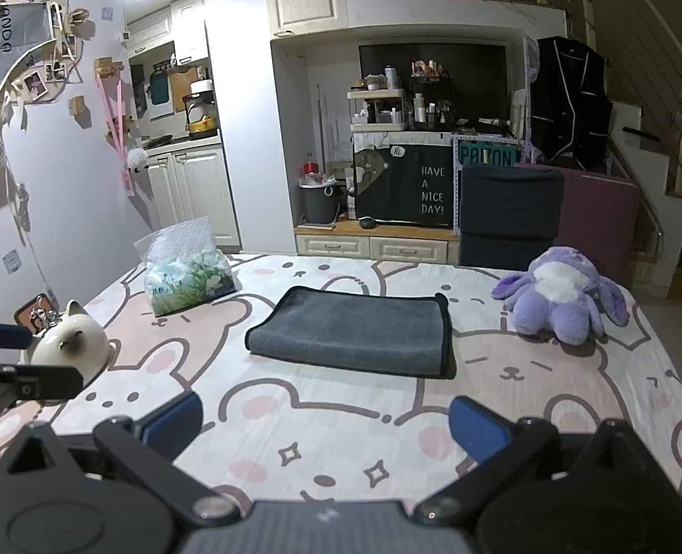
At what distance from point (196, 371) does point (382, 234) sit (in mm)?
1929

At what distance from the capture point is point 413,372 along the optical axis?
1.644 feet

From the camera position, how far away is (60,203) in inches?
37.20

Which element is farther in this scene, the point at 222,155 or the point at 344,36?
the point at 222,155

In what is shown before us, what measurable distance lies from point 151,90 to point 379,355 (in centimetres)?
337.6

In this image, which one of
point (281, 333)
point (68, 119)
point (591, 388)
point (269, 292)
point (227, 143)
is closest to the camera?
point (591, 388)

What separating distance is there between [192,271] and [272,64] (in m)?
1.845

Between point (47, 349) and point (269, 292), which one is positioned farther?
point (269, 292)

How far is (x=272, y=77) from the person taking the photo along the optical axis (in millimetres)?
2061

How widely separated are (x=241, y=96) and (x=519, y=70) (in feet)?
5.520

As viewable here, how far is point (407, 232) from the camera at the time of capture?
2.334 m

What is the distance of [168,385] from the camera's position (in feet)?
1.697

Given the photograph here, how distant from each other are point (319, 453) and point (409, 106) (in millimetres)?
2174

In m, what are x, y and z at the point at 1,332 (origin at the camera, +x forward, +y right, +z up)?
(0.197, -0.250, -0.034)

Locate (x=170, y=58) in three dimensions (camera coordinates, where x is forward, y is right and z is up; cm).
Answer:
(258.5, -138.7, 186.1)

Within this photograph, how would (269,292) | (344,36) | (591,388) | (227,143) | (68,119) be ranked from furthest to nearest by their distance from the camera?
(227,143) > (344,36) > (68,119) > (269,292) > (591,388)

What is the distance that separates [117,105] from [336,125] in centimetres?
173.4

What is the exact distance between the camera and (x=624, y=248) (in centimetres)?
168.9

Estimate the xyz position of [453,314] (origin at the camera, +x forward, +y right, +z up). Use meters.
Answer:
(0.630, 0.192, -0.062)

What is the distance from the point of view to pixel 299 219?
2557 mm

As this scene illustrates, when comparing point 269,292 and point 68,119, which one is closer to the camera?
point 269,292

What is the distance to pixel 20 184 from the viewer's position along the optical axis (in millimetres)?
790

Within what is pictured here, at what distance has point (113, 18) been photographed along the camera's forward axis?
0.968 metres
